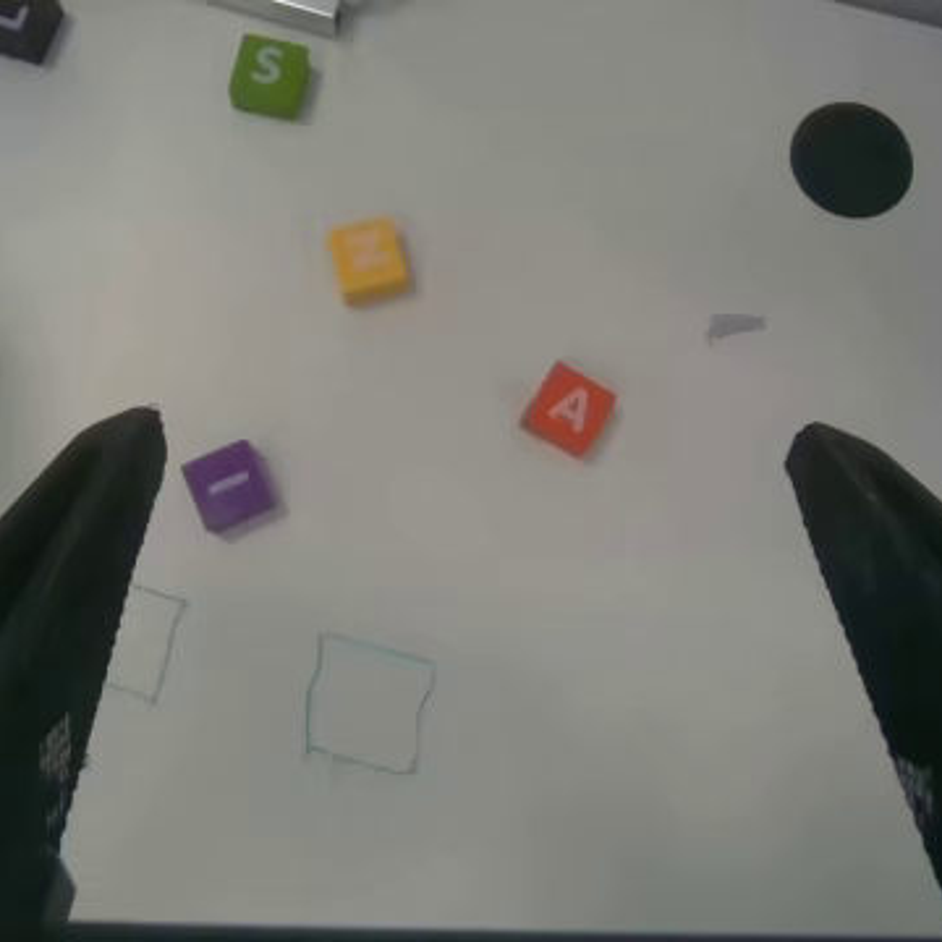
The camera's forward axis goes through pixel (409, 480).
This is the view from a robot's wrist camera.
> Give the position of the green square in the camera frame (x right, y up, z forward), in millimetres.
[-61, 187, 379]
